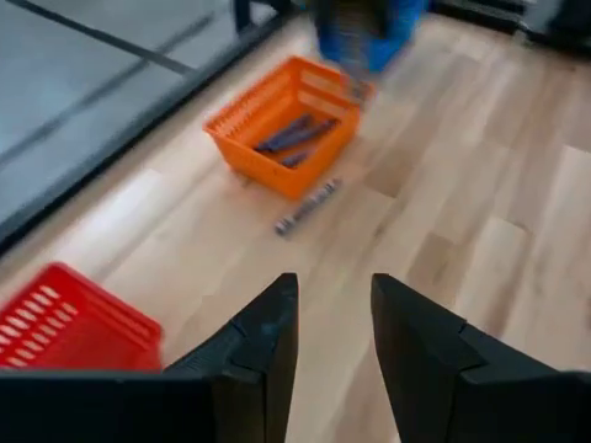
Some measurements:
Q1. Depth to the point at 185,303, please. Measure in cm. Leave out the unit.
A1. 33.7

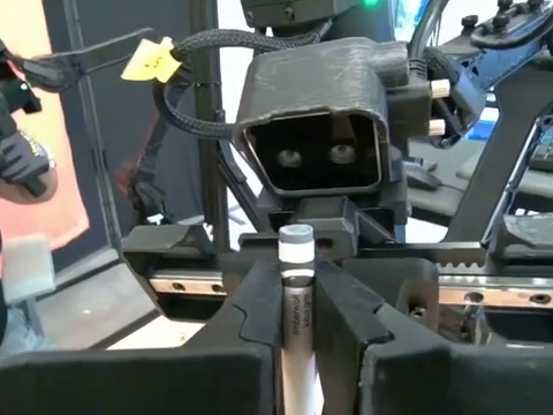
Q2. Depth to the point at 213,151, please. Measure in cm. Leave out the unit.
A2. 55.0

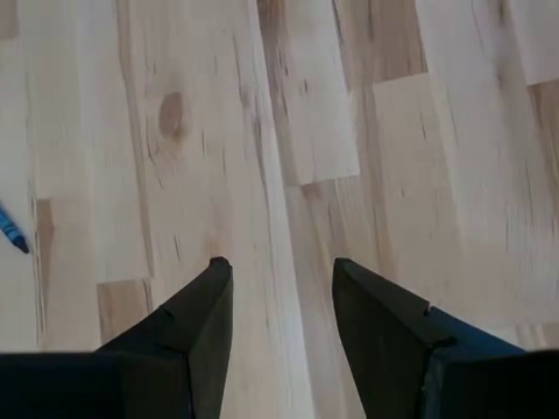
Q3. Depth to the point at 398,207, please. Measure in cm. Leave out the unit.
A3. 20.8

